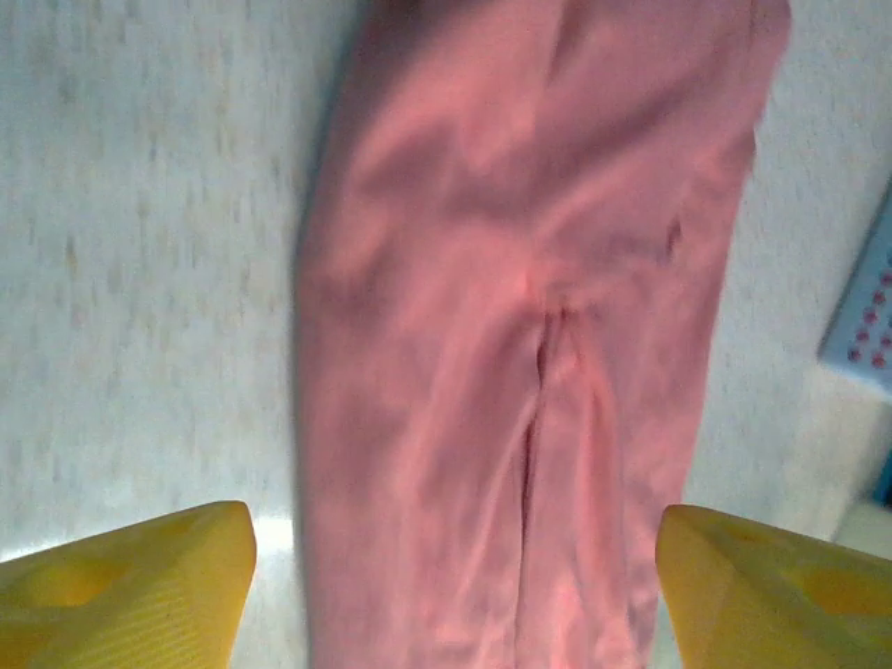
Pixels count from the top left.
The pink cloth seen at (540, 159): how far in front of the fingers, along the direction the hand points? Spell it out.
Sixteen centimetres
Estimate the left/right move needed to align the gripper with the pink cloth. Spell it out.
Right: three centimetres
Vertical offset of the pink cloth w.r.t. gripper axis, end-effector frame. Spell it out.
Up: four centimetres
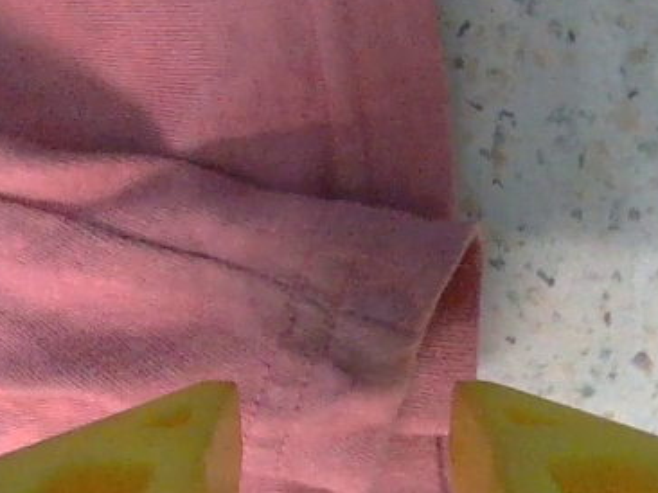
The pink cloth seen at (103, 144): how far in front of the fingers, along the direction the hand points? Spell it out.
Four centimetres
Estimate the left/right move needed to align the gripper with the pink cloth. Spell it out.
Left: four centimetres
Vertical offset of the pink cloth w.r.t. gripper axis, end-effector frame. Spell it out.
Up: two centimetres
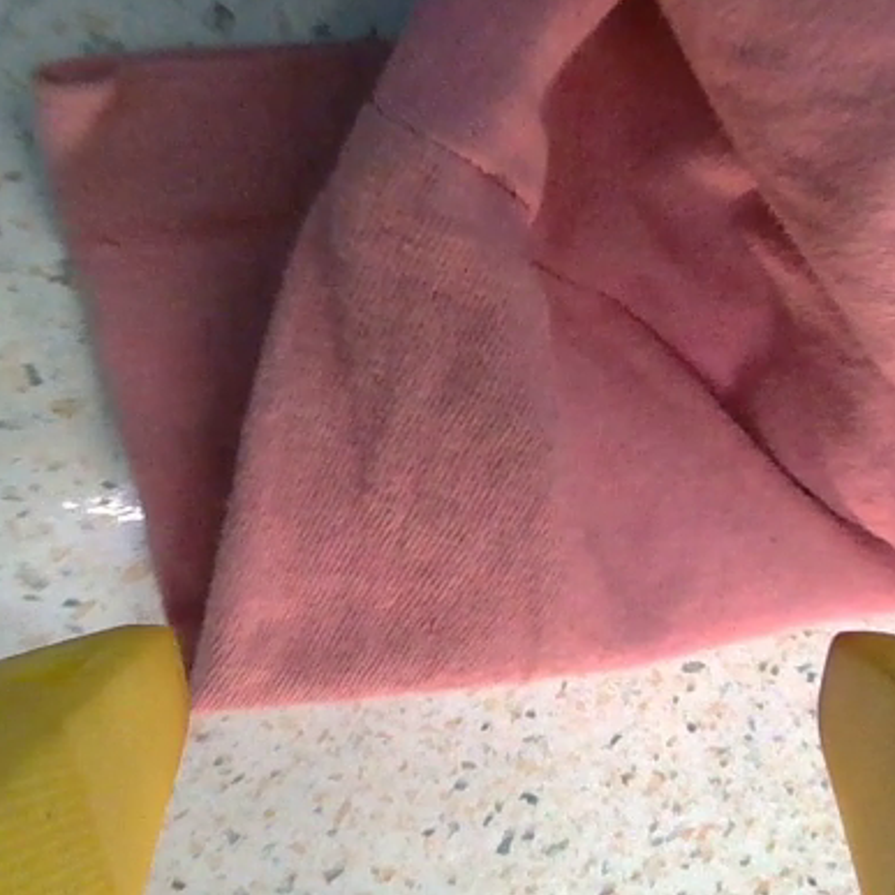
The cloth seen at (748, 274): how far in front of the fingers, along the direction the hand points? Spell it out.
Six centimetres
Estimate the left/right move needed to align the gripper with the cloth. Spell it out.
Right: four centimetres
Vertical offset of the cloth w.r.t. gripper axis, end-effector frame. Spell it out.
Up: two centimetres
